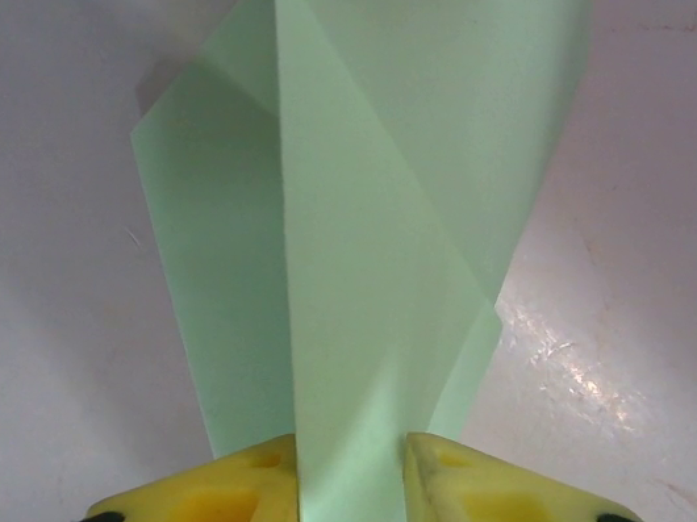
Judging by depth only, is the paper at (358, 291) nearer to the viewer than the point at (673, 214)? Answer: yes
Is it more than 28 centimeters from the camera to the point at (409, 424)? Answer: no
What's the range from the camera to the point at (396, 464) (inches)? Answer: 4.4 inches
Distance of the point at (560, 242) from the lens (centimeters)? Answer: 14.0 centimeters
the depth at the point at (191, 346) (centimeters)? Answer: 11.3 centimeters
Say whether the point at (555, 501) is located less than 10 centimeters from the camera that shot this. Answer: yes
